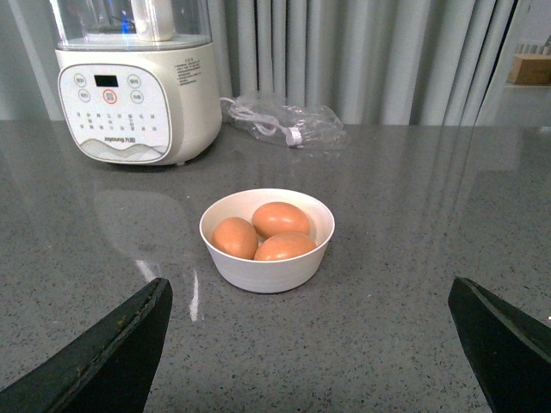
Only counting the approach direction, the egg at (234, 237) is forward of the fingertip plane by 16.9 centimetres.
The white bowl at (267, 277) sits 17.4 centimetres from the gripper's fingertips.
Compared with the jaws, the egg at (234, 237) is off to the left.
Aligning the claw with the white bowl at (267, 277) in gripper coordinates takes 1.5 centimetres left and 11.2 centimetres down.
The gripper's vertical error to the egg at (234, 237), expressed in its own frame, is 9.8 centimetres down.
